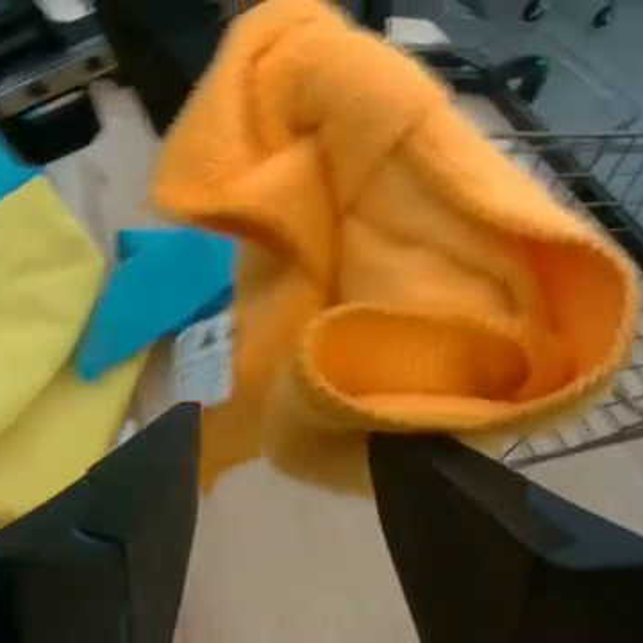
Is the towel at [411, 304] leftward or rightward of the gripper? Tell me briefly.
Relative to the gripper, the towel at [411, 304] is on the right.

